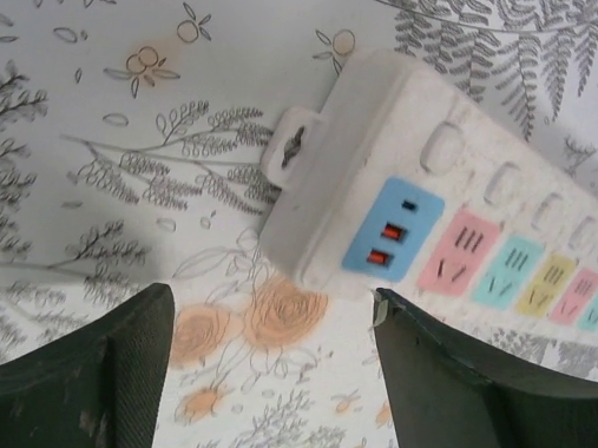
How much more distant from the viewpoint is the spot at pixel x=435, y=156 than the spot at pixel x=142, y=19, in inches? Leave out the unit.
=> 1.4
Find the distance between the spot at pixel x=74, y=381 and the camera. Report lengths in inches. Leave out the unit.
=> 2.9
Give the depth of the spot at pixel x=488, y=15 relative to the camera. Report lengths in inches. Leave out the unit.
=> 7.1
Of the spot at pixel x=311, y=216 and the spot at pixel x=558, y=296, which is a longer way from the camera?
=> spot at pixel x=558, y=296
